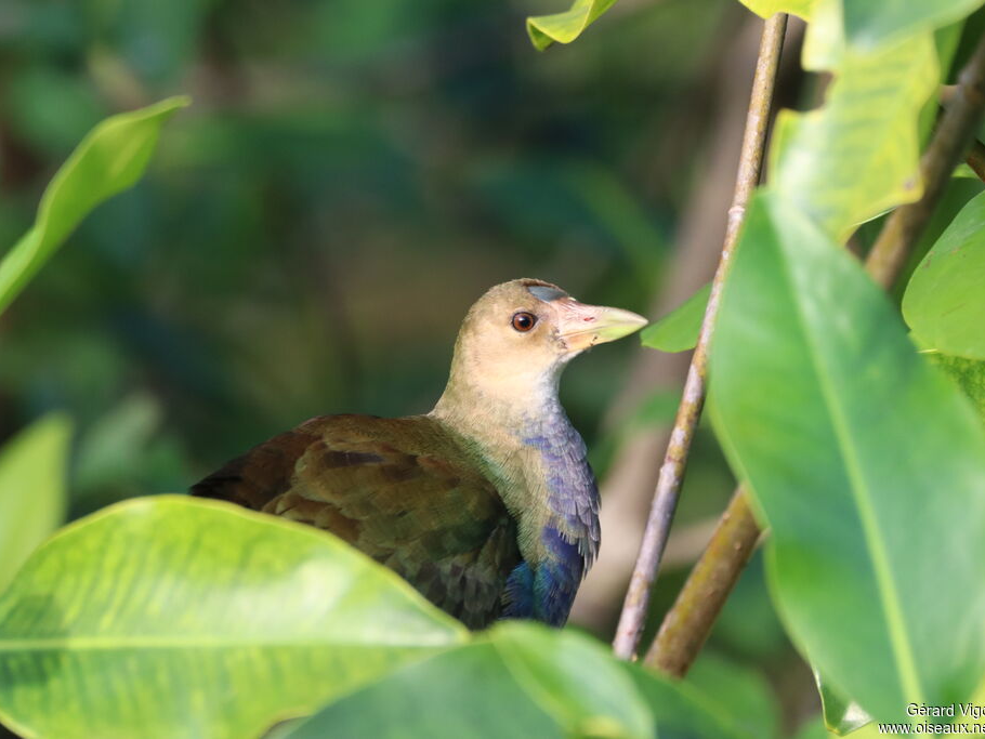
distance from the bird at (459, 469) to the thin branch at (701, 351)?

Straight line: 206 mm.

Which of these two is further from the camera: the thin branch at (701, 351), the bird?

Farther: the bird

